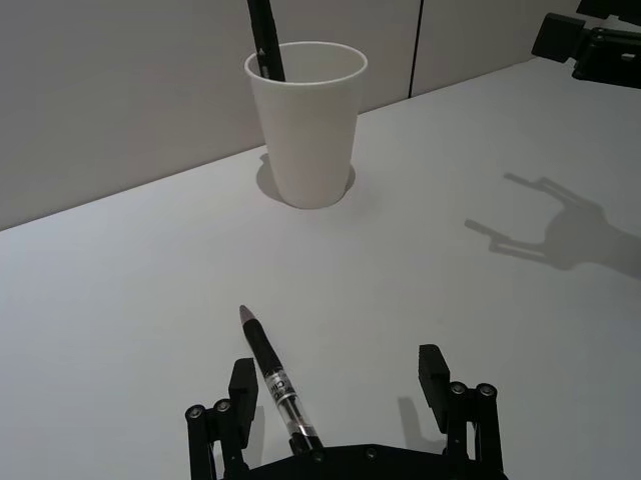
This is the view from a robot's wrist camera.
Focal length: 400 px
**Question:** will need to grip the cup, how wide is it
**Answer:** About 74 mm across.

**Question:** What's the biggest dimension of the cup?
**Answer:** I'd guess 128 mm.

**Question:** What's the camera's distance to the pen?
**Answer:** It's roughly 223 mm from the lens.

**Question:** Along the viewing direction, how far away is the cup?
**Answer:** It's 276 mm away.

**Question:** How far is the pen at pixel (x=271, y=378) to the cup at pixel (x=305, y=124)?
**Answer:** roughly 168 mm

